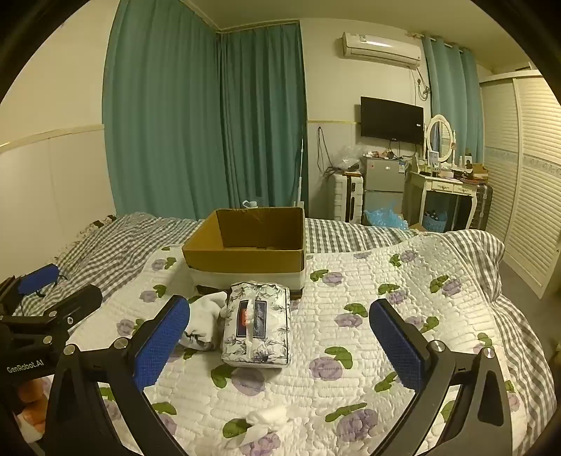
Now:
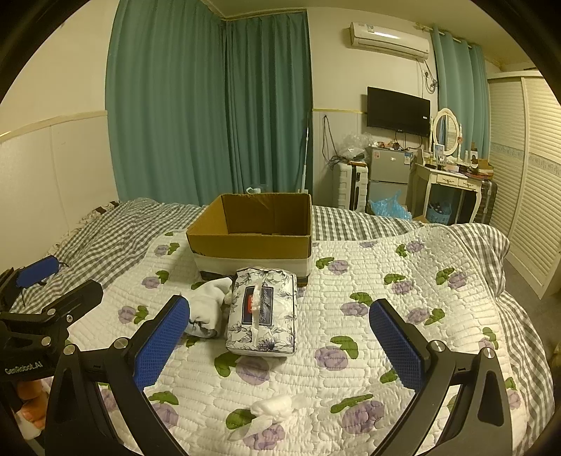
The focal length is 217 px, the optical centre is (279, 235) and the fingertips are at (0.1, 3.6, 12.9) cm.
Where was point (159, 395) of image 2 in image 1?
[158, 405]
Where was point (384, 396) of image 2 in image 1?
[377, 405]
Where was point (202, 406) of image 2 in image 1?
[200, 416]
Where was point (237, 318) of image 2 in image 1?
[232, 331]
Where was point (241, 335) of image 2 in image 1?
[236, 348]
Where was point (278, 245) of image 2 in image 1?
[272, 259]
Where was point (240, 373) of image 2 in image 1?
[236, 384]
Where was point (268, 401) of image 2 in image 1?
[263, 411]
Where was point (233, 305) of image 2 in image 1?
[228, 318]
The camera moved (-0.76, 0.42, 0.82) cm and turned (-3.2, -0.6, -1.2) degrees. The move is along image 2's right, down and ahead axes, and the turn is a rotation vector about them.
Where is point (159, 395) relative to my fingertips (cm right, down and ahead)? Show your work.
Same point in image 1: (158, 405)
Lens distortion: too large to triangulate
Estimated depth ≈ 18.9 cm
Right of the camera ≈ -15.4 cm
Down from the camera ≈ 20.6 cm
Offset = (right, down, depth) − fingertips = (-15.4, 20.6, 18.9) − (0.1, 3.6, 12.9) = (-15.5, 17.0, 6.0) cm
Would the fingertips close on that exact spot? no
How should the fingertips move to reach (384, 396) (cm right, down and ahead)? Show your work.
Same point in image 1: (377, 405)
Lens distortion: too large to triangulate
Estimated depth ≈ 19.0 cm
Right of the camera ≈ 13.1 cm
Down from the camera ≈ 20.1 cm
Offset = (right, down, depth) − fingertips = (13.1, 20.1, 19.0) − (0.1, 3.6, 12.9) = (13.0, 16.5, 6.1) cm
Would the fingertips close on that exact spot? no
